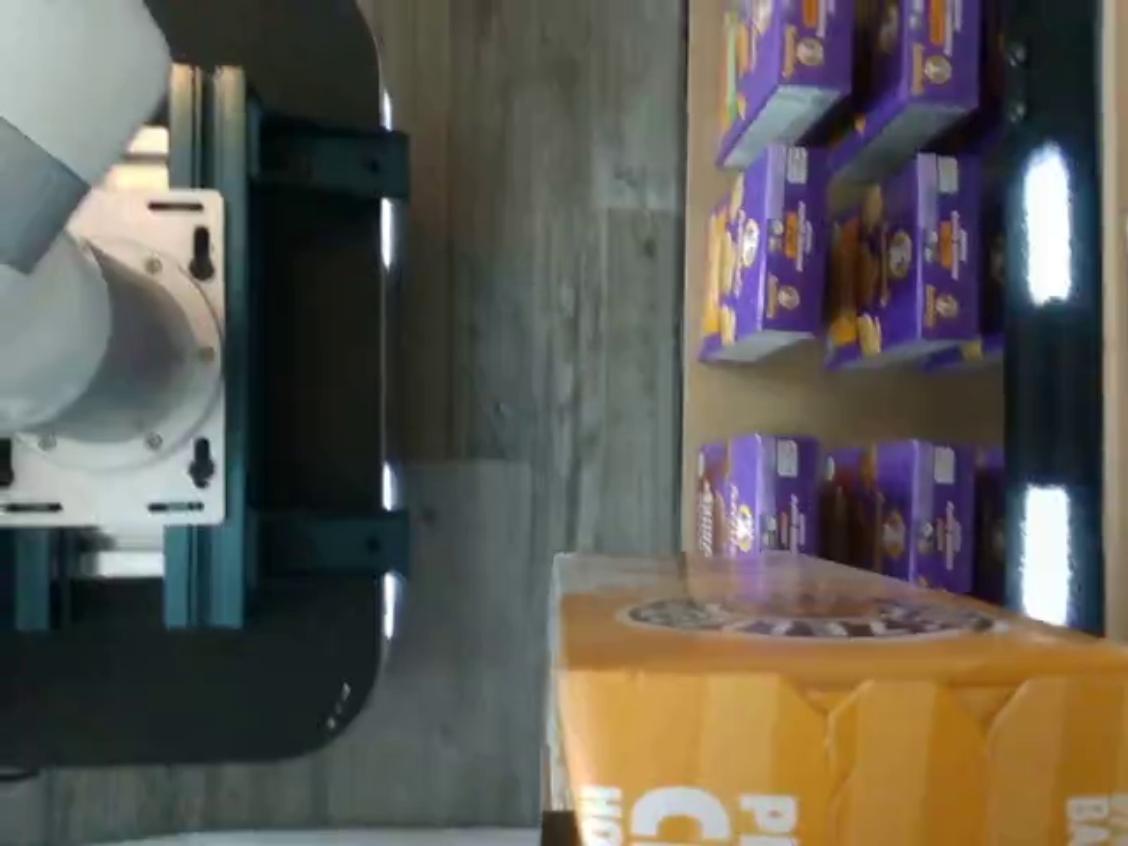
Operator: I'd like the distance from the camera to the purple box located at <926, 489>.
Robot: 792 mm.
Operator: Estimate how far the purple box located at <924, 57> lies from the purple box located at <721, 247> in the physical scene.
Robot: 212 mm.
